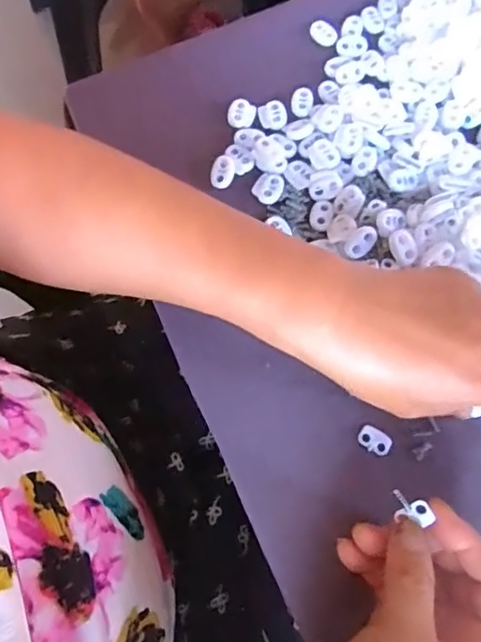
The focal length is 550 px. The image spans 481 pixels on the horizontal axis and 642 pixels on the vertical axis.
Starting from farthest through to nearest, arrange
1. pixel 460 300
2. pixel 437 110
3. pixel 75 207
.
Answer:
pixel 437 110, pixel 460 300, pixel 75 207

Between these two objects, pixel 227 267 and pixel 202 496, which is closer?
pixel 227 267

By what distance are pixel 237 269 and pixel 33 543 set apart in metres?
0.162

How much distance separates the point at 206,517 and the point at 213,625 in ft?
0.229

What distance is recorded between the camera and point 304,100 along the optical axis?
400 mm

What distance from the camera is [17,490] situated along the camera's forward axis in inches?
10.35

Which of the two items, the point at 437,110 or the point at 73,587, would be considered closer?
the point at 73,587

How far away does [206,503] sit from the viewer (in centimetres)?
41.4

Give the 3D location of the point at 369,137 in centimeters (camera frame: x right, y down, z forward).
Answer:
(8.8, -12.8, 38.5)

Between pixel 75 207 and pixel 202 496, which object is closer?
pixel 75 207

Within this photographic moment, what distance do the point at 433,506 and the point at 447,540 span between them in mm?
16

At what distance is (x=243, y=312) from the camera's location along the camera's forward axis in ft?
0.911

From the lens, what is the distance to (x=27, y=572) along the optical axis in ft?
0.847

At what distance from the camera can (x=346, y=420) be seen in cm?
33.9

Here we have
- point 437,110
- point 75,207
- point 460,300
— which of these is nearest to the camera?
point 75,207

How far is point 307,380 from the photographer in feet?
1.135

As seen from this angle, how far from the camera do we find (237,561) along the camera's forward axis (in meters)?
0.401

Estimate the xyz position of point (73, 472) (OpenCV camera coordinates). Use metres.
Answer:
(-0.093, 0.083, 0.304)

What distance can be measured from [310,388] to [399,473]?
6.9 cm

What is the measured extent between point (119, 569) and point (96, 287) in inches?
5.91

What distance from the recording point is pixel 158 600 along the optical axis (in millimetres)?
324

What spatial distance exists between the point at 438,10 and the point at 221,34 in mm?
163

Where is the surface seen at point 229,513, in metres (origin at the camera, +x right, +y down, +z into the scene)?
(-0.009, 0.141, 0.413)
